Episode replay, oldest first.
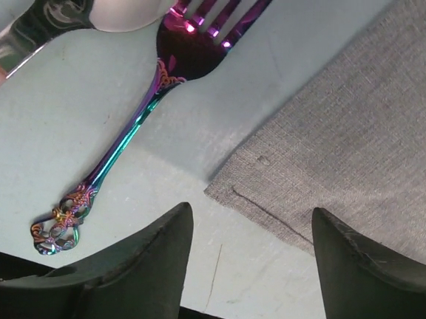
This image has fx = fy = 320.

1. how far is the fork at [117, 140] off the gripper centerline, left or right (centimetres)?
6.2 centimetres to the left.
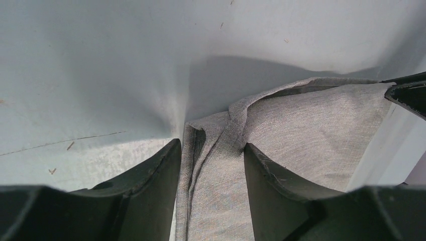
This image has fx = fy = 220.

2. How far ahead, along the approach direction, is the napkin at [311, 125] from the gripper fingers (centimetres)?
About 4.7 centimetres.
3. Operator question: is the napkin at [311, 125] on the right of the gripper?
Yes.
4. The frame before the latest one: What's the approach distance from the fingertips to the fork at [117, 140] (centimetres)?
About 2.8 centimetres.
